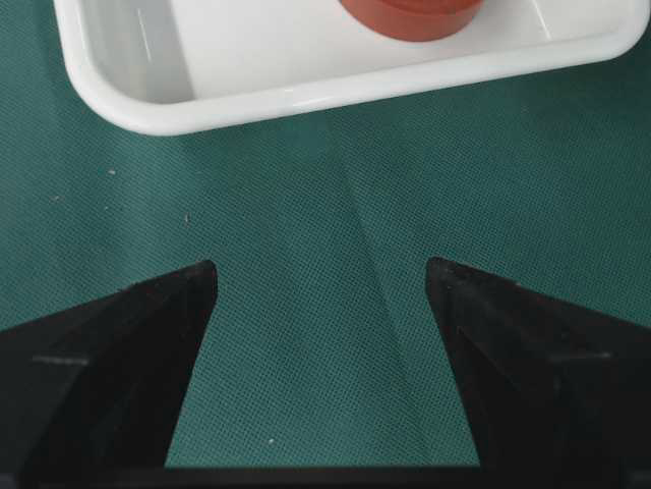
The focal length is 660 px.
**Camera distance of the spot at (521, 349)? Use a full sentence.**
In this image, the depth of the spot at (521, 349) is roughly 0.100 m.

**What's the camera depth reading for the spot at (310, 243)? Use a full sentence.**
The camera's distance to the spot at (310, 243) comes out to 0.255 m.

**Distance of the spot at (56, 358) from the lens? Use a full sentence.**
In camera coordinates, the spot at (56, 358) has a depth of 0.090 m.

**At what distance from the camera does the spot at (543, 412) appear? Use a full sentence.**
The distance from the camera to the spot at (543, 412) is 0.094 m.

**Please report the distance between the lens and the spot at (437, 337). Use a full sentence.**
From the viewpoint of this photo, the spot at (437, 337) is 0.252 m away.

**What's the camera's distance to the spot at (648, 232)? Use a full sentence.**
The camera's distance to the spot at (648, 232) comes out to 0.280 m.

